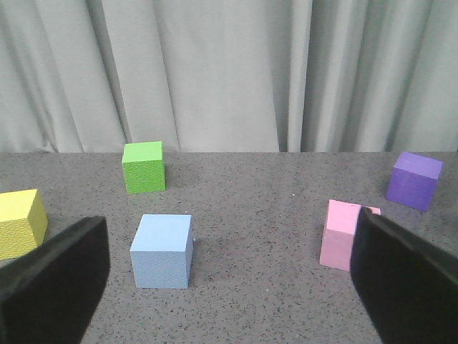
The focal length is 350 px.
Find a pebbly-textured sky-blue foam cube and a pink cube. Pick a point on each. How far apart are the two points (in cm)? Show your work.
Pebbly-textured sky-blue foam cube: pixel (164, 250), depth ≈ 38.1 cm
Pink cube: pixel (344, 234), depth ≈ 40.7 cm
Offset across the image ≈ 20.4 cm
Depth offset = 40.7 − 38.1 = 2.6 cm
Total distance = √(offset across the image² + depth offset²) = √(20.4² + 2.6²) = 20.6 cm
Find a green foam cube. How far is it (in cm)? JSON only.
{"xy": [143, 166], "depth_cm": 54.6}
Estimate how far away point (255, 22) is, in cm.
57.6
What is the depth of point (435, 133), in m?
0.688
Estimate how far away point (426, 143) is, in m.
0.703
